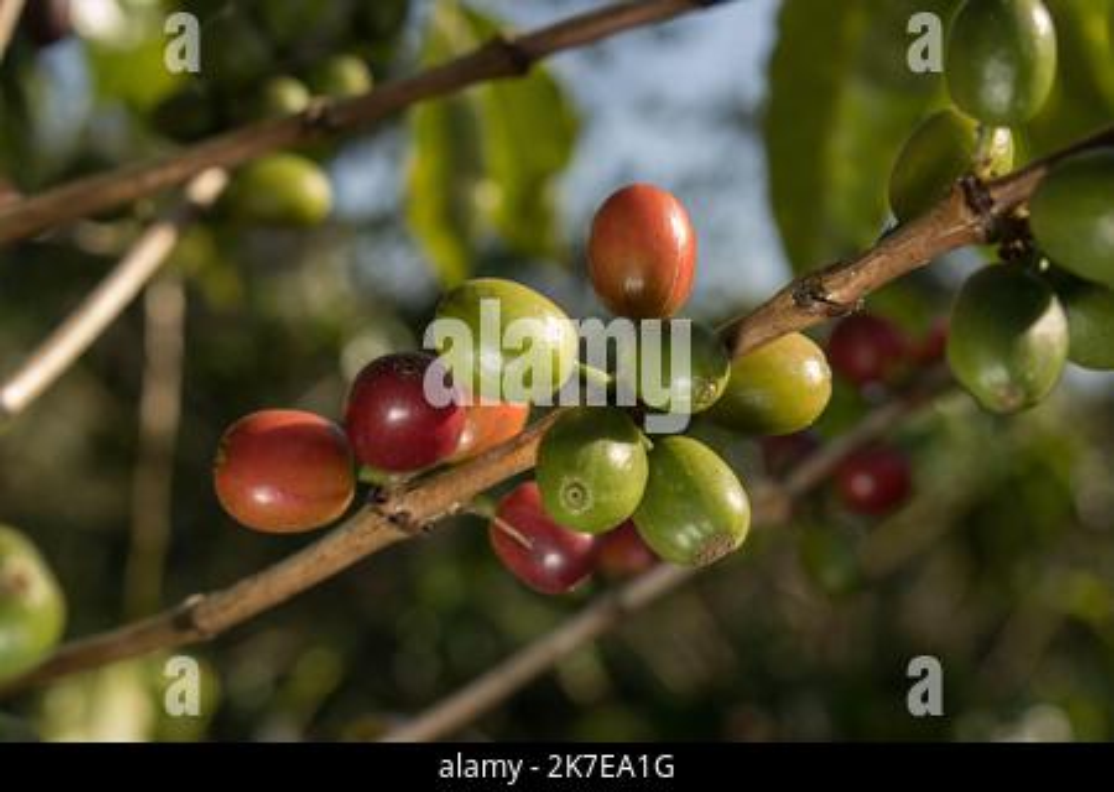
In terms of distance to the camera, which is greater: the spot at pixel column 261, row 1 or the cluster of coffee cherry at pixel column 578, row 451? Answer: spot at pixel column 261, row 1
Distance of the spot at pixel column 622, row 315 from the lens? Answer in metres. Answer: 0.235
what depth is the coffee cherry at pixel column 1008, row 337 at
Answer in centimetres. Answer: 21.0
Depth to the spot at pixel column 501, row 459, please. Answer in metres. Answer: 0.232
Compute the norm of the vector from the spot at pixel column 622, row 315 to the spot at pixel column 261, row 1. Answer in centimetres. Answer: 14.0
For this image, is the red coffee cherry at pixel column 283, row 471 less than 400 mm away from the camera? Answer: yes
